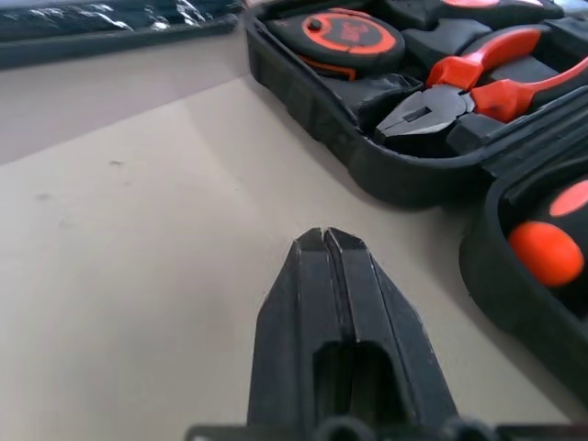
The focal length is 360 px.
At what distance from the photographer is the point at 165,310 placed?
11.1cm

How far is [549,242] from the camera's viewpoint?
112mm

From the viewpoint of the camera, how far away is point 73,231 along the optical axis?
0.127 m

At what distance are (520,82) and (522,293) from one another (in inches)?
4.84

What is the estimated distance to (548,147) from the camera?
0.139 metres

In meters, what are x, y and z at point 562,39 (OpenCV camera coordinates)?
(0.150, -0.102, 0.201)

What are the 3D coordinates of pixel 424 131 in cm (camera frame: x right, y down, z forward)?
(5.3, -3.6, 14.6)

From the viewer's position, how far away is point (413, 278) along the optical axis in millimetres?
127

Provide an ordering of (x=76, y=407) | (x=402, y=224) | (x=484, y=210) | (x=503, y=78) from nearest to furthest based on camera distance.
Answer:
(x=76, y=407) → (x=484, y=210) → (x=402, y=224) → (x=503, y=78)

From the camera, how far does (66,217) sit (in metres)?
0.131

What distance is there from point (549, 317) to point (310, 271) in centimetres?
7.4

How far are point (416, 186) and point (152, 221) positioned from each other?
3.85 inches

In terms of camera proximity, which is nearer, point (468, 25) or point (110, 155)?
point (110, 155)

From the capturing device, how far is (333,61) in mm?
165

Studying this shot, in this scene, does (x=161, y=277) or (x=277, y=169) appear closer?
(x=161, y=277)

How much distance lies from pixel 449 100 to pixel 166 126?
127 millimetres

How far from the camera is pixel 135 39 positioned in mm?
195

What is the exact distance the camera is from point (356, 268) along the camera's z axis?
0.231 feet

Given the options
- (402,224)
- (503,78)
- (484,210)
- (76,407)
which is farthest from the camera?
(503,78)

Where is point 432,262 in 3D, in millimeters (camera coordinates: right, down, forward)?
(50, 15, 132)

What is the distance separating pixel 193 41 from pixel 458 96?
15.0cm

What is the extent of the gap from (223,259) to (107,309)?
3.8cm

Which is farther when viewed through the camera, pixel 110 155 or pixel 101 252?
pixel 110 155
